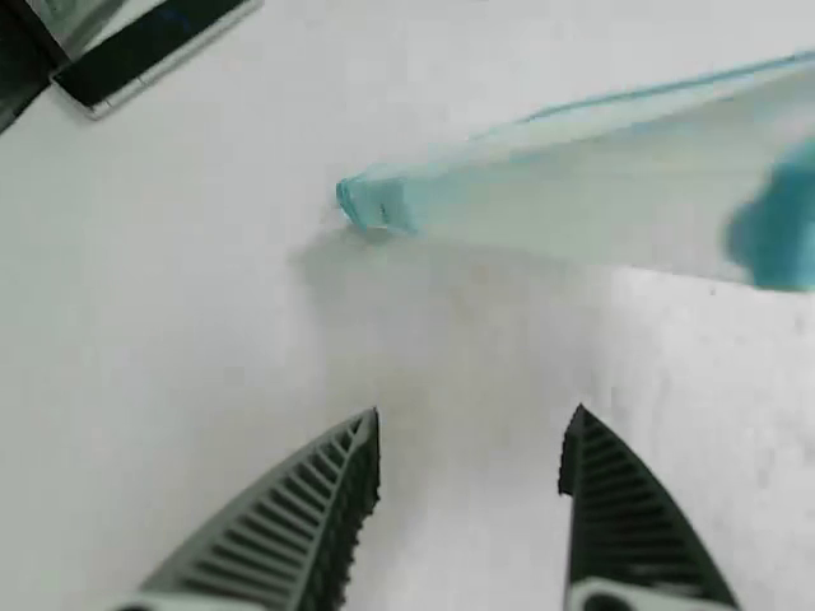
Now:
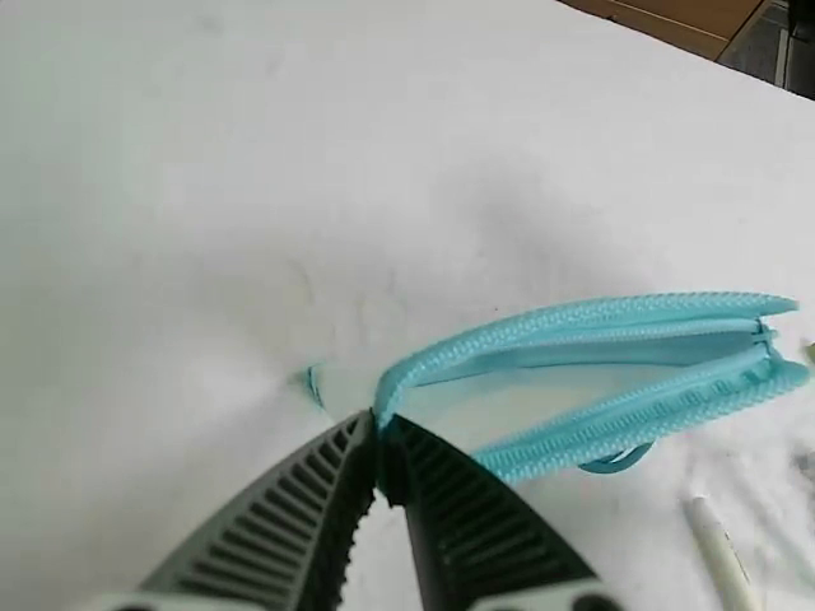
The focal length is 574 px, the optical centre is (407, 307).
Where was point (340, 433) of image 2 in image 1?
on the gripper
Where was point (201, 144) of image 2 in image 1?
[330, 175]
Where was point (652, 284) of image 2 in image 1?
out of view
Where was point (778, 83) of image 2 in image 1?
out of view
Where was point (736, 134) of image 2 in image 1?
out of view
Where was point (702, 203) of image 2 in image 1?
out of view
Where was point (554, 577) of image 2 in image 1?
on the gripper
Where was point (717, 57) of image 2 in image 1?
out of view
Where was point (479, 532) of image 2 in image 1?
on the gripper
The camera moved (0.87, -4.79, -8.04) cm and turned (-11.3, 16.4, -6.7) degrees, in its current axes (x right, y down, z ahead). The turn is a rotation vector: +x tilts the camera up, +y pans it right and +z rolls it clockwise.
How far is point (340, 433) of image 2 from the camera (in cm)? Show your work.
Same point in image 1: it moves with the camera, so can't triangulate
Depth by eye ≈ 12.5 cm
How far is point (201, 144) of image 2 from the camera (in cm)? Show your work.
Same point in image 1: (330, 175)
Lens distortion: small
Corrected for the turn = (330, 175) rotated by (11.3, -16.4, 6.7) degrees = (165, 10)
Parallax in y = 10 - 144 = -134 px
Pixels from centre = 10 - 307 = -297 px
Depth = (focal length * move down - pixels from centre * move ahead) / parallax = (574 * (-4.79) - (-297) * (-8.04)) / (-134) = (-2749.46 - 2387.88) / (-134) = -5137.34 / (-134) = 38.3 cm
